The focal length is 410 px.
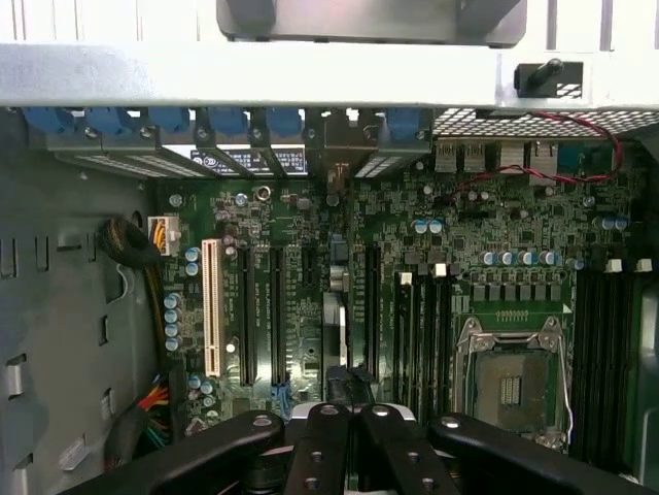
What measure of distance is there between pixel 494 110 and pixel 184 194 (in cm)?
19.5

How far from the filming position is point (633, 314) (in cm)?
27.4

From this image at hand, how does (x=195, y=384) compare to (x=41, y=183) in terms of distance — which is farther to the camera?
(x=195, y=384)

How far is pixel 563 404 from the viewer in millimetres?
276

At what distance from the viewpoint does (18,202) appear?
5.70 inches

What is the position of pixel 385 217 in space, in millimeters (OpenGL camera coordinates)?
(37, 23, -264)

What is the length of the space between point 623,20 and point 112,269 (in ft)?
1.208

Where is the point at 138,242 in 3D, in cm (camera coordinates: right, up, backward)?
(-10.3, 0.5, -21.8)

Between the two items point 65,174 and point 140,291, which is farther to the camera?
point 140,291

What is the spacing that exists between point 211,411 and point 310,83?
231 millimetres

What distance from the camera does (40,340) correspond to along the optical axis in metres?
0.157

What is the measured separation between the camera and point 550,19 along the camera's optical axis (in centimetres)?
27.7

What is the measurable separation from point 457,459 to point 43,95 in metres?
0.140

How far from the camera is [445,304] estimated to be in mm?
267

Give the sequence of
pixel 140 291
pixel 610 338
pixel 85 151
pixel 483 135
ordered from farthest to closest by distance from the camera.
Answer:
pixel 610 338 → pixel 140 291 → pixel 483 135 → pixel 85 151

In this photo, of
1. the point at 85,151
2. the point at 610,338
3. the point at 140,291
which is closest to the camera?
the point at 85,151

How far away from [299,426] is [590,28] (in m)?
0.327

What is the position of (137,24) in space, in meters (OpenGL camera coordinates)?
(-0.128, 0.152, -0.267)

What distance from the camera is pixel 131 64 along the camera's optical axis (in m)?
0.107

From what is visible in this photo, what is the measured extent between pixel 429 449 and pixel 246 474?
0.042 m

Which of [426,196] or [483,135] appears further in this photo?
[426,196]

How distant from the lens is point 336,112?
149mm

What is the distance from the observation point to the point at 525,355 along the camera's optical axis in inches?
10.71
